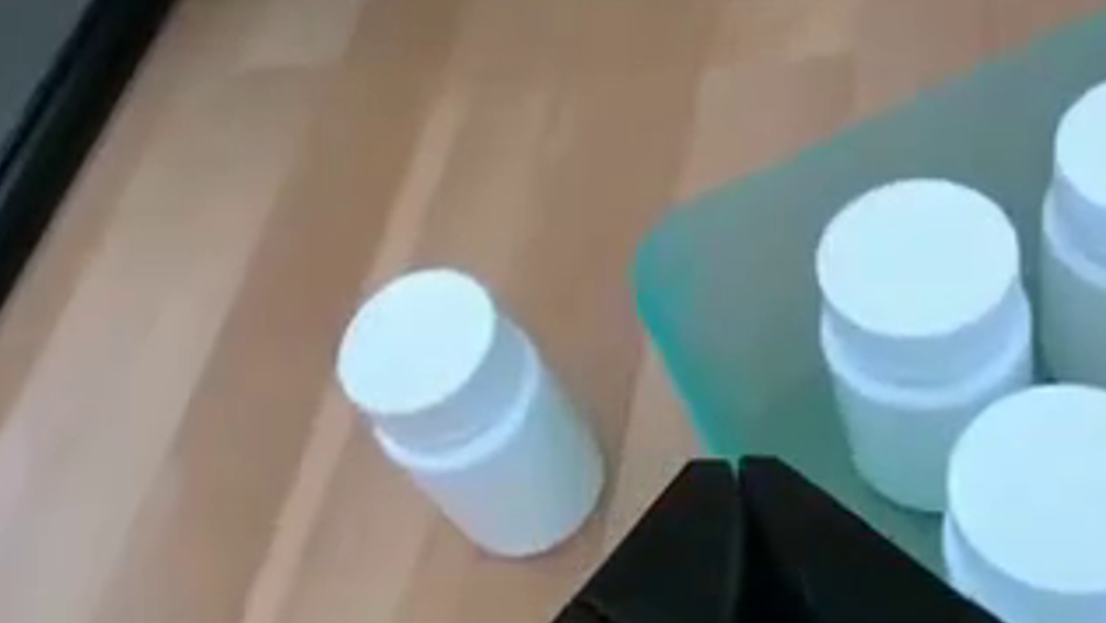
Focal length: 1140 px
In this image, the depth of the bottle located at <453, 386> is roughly 222 millimetres.
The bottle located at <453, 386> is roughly 36 millimetres across.
